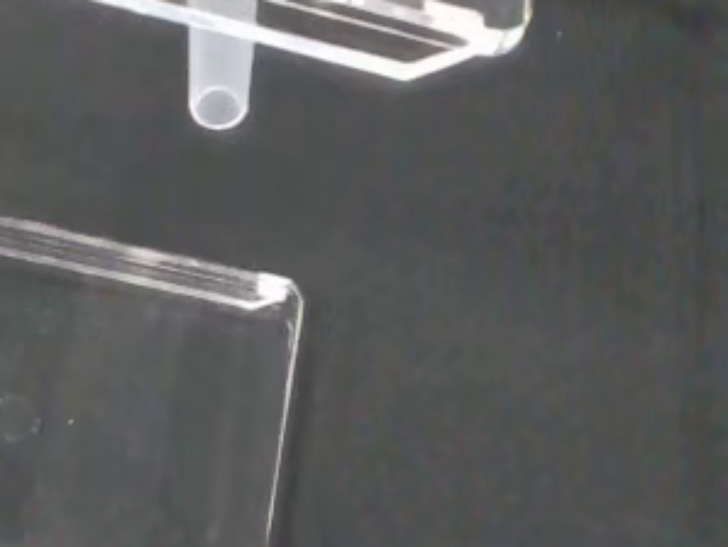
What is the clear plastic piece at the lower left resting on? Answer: It is resting on a dark grey surface.
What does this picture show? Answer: Two clear plastic pieces, one with a whitish translucent tube by it, are seen against a dark grey surface.
Is it pixel (712,106) or pixel (382,523) that's farther from the camera? Reply in plain English. Answer: My answer is pixel (712,106).
Tell me how far into the scene pixel (13,394) sits, measured from the camera. Use inches. No need to be exact. Reply in plain English. Answer: The depth is 13 in.
Is pixel (47,35) in front of the point seen at (69,450), as seen from the camera? (Y/N) Answer: N.
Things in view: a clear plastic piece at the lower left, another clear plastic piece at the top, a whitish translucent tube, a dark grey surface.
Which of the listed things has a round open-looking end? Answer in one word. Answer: Tube
Say which is nearer to the lens: pixel (458,6) or pixel (23,531). Reply in plain English. Answer: pixel (458,6)
